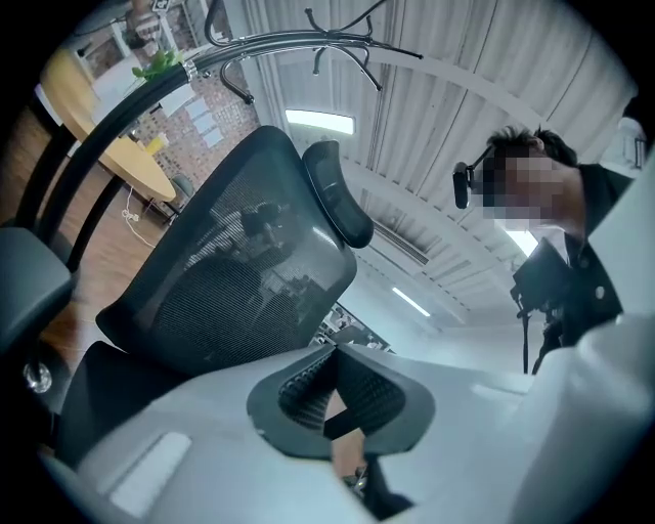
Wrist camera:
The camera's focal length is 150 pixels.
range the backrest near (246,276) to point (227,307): 6.9 cm.
